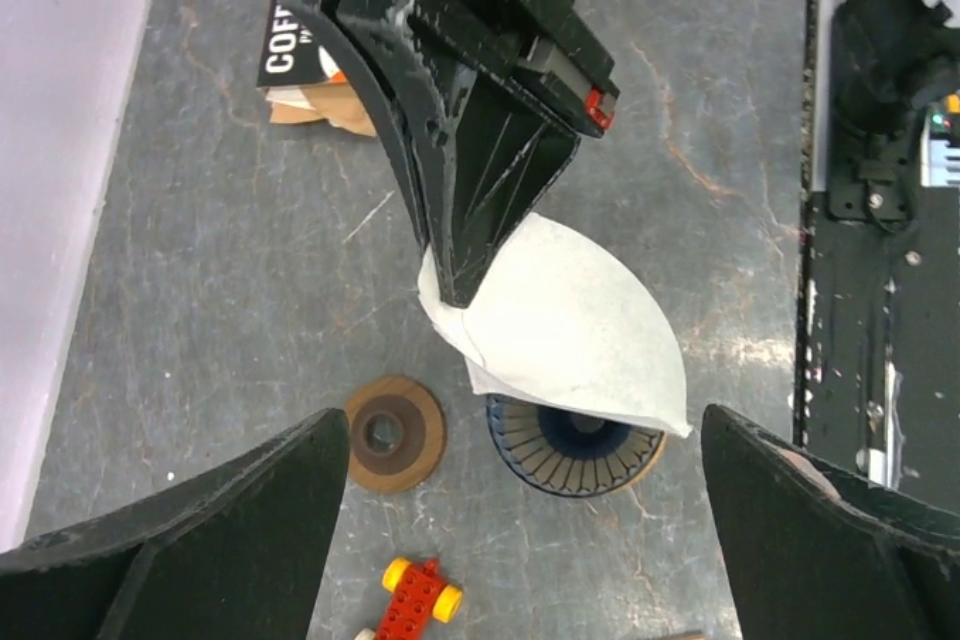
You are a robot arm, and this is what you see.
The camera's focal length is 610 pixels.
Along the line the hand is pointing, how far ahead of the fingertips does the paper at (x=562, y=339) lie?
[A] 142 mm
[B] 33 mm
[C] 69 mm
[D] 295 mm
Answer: C
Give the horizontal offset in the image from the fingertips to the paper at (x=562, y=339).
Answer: 15 mm to the right
